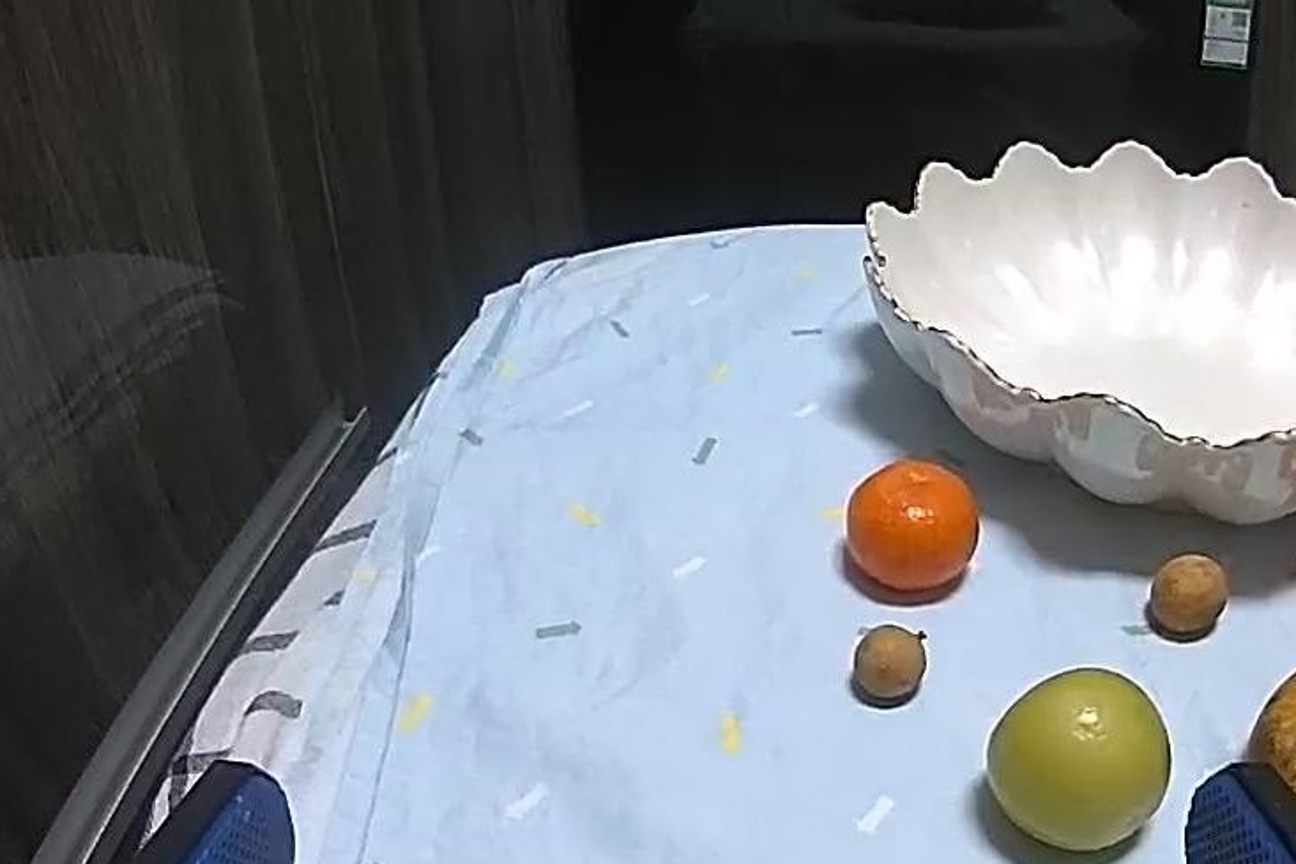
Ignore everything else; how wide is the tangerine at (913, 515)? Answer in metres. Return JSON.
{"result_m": 0.044}
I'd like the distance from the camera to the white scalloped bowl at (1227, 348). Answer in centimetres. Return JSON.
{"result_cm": 49.3}
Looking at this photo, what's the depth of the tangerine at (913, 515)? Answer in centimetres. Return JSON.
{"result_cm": 34.9}
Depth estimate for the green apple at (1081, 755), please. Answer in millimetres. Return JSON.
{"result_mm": 249}
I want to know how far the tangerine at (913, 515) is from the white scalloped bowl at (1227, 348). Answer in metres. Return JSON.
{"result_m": 0.244}
